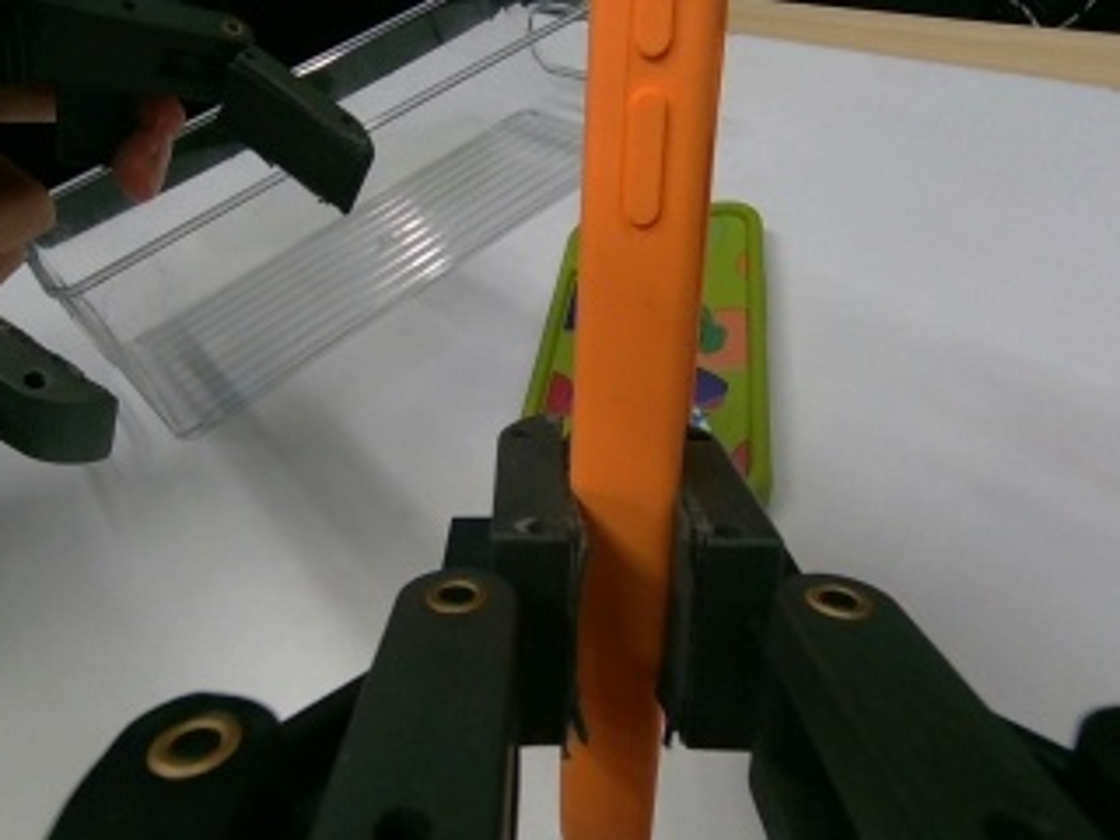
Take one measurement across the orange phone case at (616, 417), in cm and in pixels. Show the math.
Real size ≈ 1.1 cm
Opposite edges: (576, 416), (688, 421)
Size in pixels = √((688 − 576)² + (421 − 416)²) = 112 px
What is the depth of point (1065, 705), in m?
0.158
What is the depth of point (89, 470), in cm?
30.2
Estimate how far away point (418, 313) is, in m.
0.320
